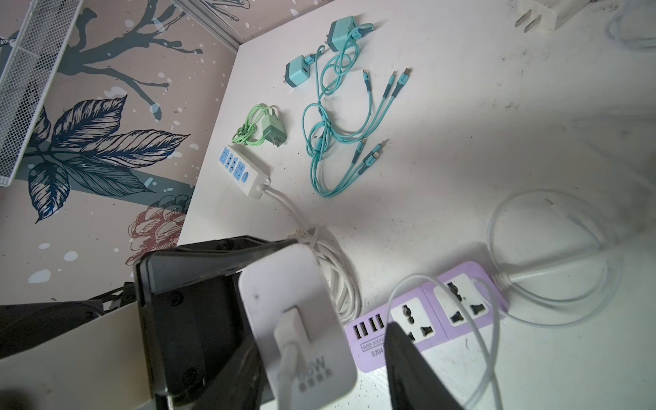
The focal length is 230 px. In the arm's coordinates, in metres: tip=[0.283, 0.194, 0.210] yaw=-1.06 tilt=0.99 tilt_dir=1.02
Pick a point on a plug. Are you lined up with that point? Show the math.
Plug: pixel (295, 301)
Where the gripper would land, going straight down: (324, 332)
Error right in the image ≈ 0.003 m
Error up in the image ≈ 0.012 m
Image right, in the arm's axes = (cos(yaw), sin(yaw)) = (cos(-1.06), sin(-1.06)) = (0.489, -0.872)
Image up, in the arm's axes = (-sin(yaw), cos(yaw)) = (0.872, 0.489)
Move = error right · image right + error up · image up = 0.003 · (0.489, -0.872) + 0.012 · (0.872, 0.489) = (0.012, 0.003) m
Goal = tip + move = (0.283, 0.194) + (0.012, 0.003) = (0.295, 0.197) m
Length of the move = √(0.012² + 0.003²) = 0.012 m
Lined up (within 0.02 m)? 0.012 < 0.02, so yes
